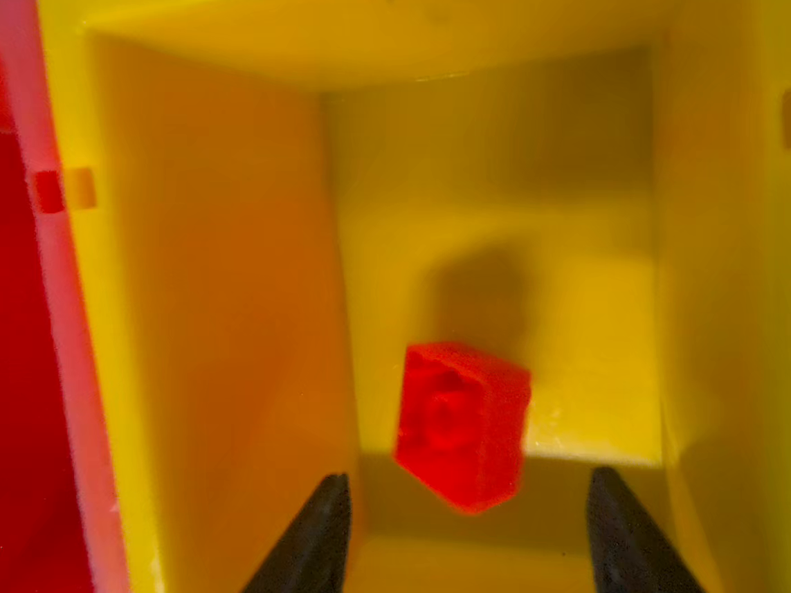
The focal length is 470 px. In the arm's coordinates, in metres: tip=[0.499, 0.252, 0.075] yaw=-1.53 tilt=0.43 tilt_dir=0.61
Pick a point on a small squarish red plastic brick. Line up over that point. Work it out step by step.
Small squarish red plastic brick: pixel (464, 423)
Going straight down, the gripper lands at: (490, 462)
Offset right in the picture ≈ -0.008 m
Offset up in the picture ≈ 0.006 m
Picture right, in the arm's axes = (cos(yaw), sin(yaw)) = (cos(-1.53), sin(-1.53)) = (0.041, -0.999)
Picture up, in the arm's axes = (-sin(yaw), cos(yaw)) = (0.999, 0.041)
Move = offset right * picture right + offset up * picture up = -0.008 * (0.041, -0.999) + 0.006 * (0.999, 0.041) = (0.006, 0.008) m
New position = tip + move = (0.499, 0.252) + (0.006, 0.008) = (0.505, 0.260) m
Length of the move = sqrt(0.006^2 + 0.008^2) = 0.010 m
Lined up to begin with (within 0.02 m)? 0.010 < 0.02, so yes
